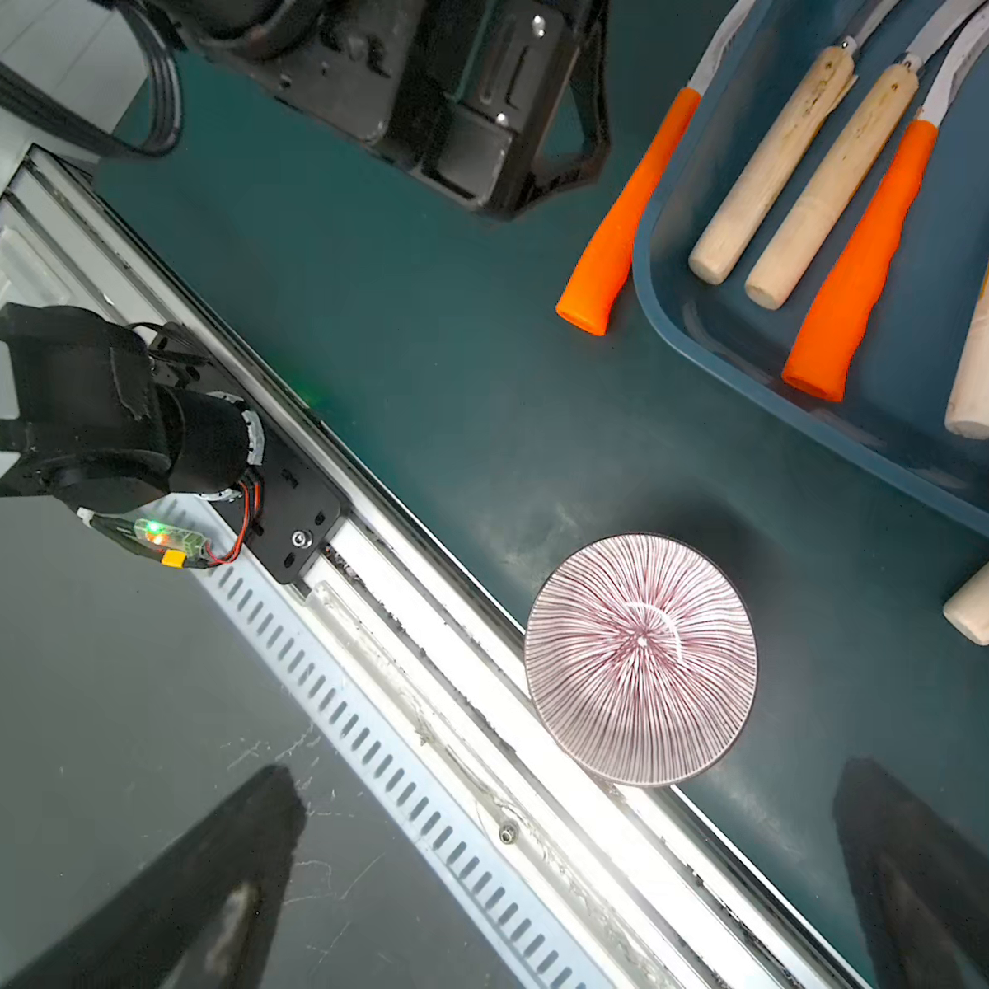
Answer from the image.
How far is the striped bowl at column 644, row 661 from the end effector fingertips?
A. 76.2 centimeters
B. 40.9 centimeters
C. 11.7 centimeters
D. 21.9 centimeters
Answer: D.
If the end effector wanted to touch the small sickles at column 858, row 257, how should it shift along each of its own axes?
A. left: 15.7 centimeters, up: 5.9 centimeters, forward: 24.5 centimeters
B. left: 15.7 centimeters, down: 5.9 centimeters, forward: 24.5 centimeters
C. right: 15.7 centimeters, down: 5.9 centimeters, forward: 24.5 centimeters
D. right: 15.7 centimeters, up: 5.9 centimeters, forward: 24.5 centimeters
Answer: D.
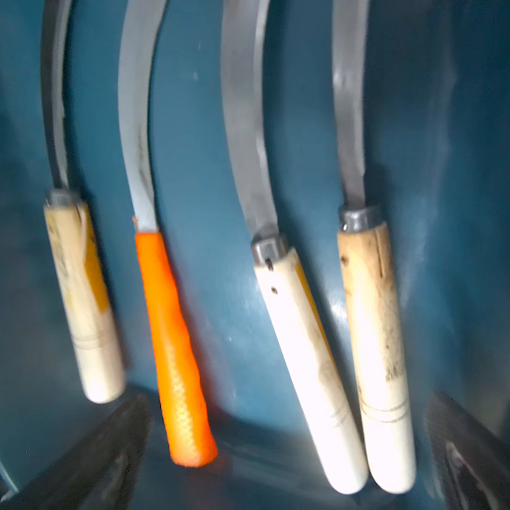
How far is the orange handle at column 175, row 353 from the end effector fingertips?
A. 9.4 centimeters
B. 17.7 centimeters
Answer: A.
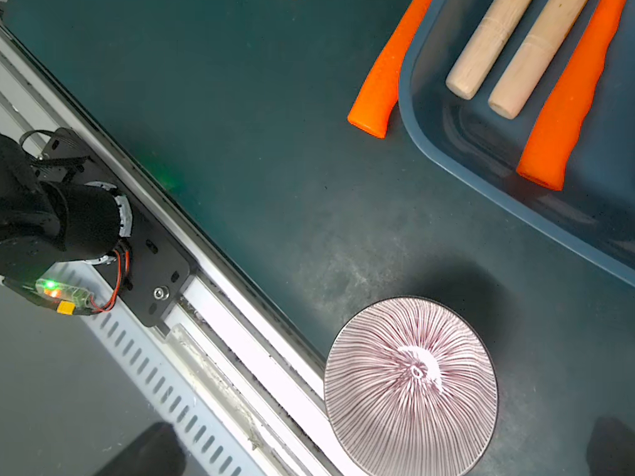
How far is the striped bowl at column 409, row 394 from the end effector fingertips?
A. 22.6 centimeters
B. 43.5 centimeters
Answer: A.
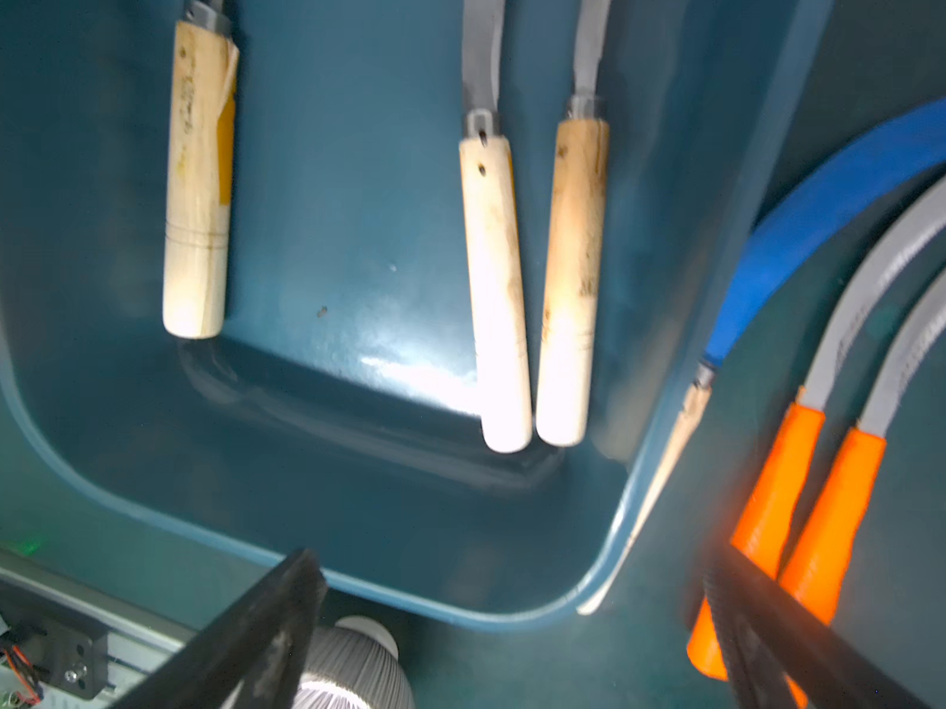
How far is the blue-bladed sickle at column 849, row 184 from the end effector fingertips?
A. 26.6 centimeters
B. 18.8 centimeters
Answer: B.
